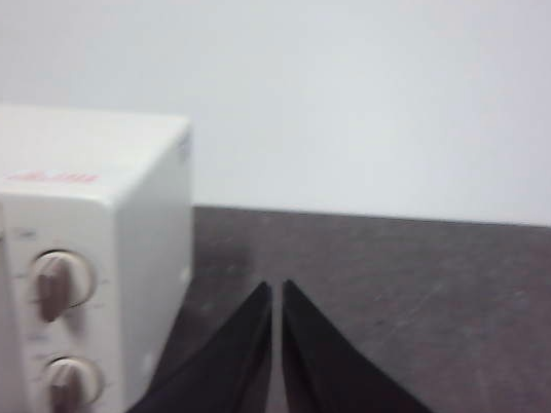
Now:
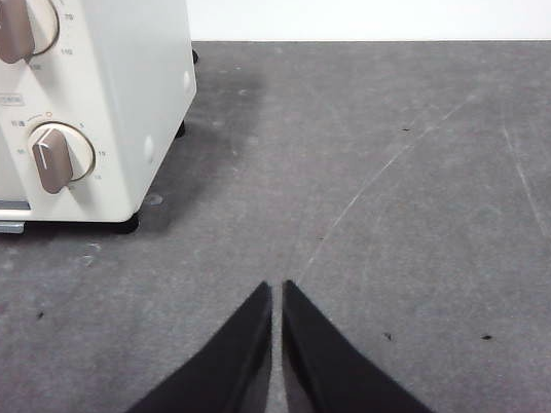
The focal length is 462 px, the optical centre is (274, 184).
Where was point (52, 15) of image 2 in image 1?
[90, 279]
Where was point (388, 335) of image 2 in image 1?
out of view
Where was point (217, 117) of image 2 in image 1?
[206, 299]
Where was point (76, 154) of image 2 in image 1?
[86, 385]
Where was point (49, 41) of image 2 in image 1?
[83, 298]
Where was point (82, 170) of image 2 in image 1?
[88, 398]
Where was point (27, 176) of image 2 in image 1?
[37, 399]
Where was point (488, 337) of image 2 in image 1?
out of view
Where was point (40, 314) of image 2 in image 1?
out of view
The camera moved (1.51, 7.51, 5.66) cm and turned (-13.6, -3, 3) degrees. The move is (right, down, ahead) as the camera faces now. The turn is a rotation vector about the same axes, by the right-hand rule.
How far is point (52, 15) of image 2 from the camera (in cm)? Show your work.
In image 1: (90, 279)
Lens distortion: small
With the camera's turn undone = (90, 279) rotated by (13.6, 3, -3) degrees = (123, 176)
Parallax in y = 176 − 15 = 161 px
Pixels from centre = 176 − 184 = -8 px
Depth = (focal length × move down − pixels from centre × move ahead) / parallax = (462 × 7.51 − (-8) × 5.66) / 161 = (3469.62 − (-45.28)) / 161 = 3514.9 / 161 = 21.8 cm
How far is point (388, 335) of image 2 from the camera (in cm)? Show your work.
In image 1: out of view, so can't triangulate
Depth ≈ 25.0 cm
